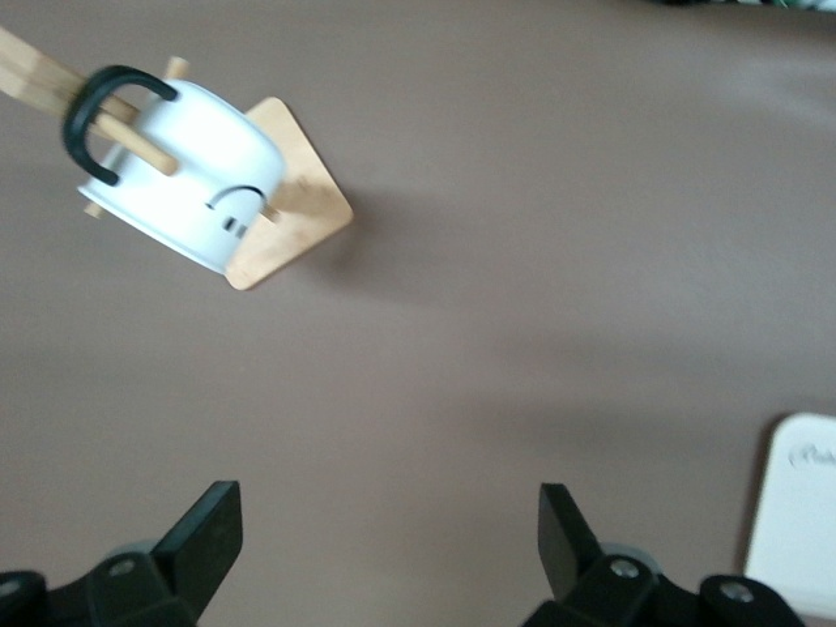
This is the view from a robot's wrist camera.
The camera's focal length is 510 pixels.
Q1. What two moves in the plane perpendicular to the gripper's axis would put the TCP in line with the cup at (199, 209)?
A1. left 11.8 centimetres and up 11.4 centimetres

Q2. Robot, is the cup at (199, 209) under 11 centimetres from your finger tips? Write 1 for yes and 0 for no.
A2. 0

